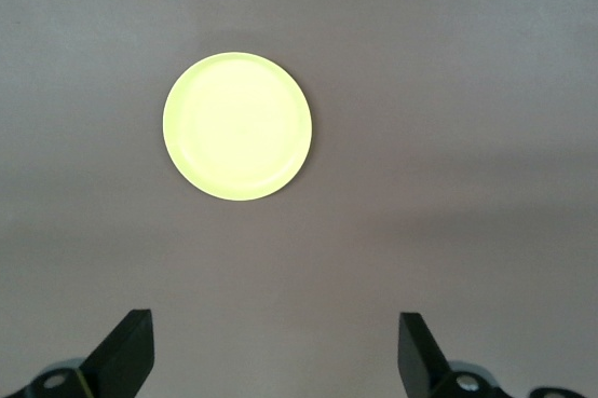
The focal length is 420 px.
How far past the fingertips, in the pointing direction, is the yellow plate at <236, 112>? Roughly 37.4 centimetres ahead of the tips.
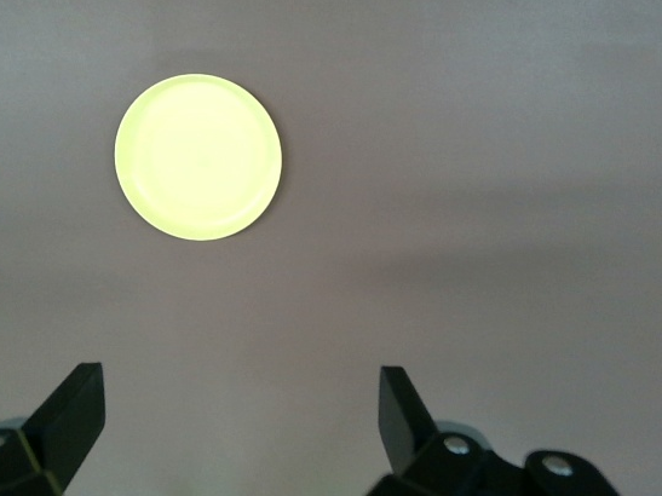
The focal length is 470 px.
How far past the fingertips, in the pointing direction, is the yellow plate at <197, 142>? Roughly 37.4 centimetres ahead of the tips.
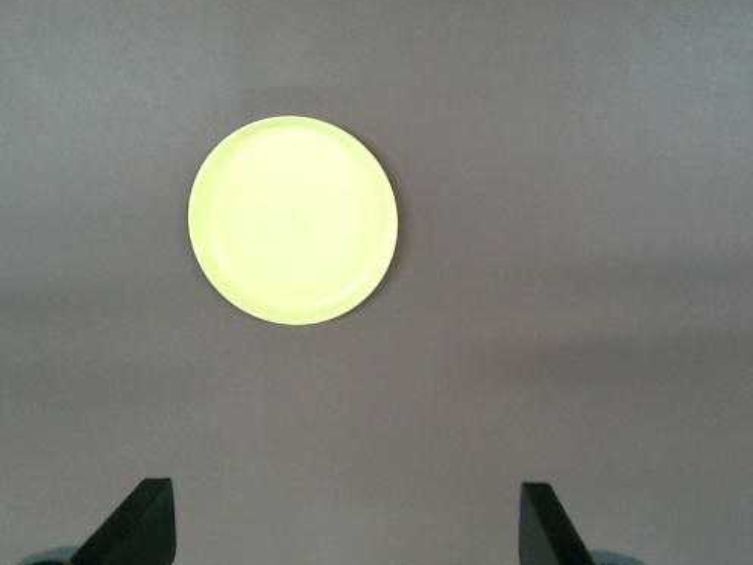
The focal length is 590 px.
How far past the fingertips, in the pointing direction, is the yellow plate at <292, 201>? Roughly 37.4 centimetres ahead of the tips.
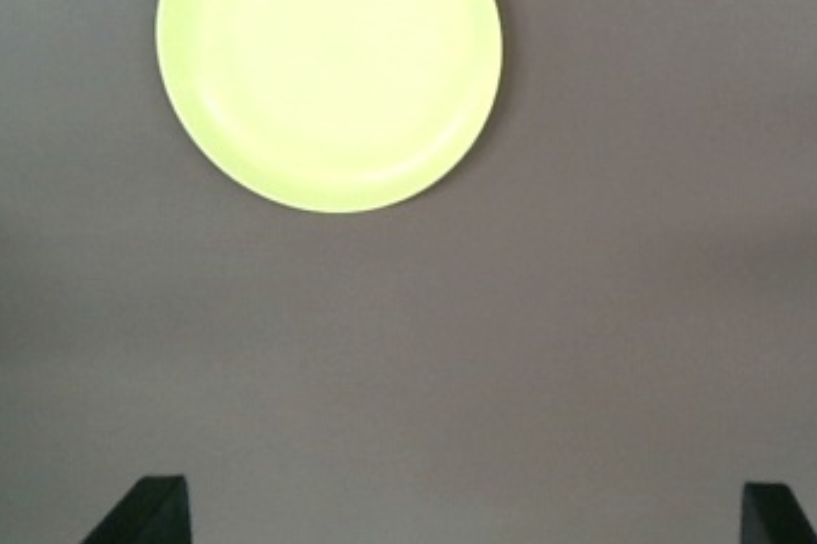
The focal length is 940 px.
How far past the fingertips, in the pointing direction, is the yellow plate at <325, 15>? Roughly 35.7 centimetres ahead of the tips.
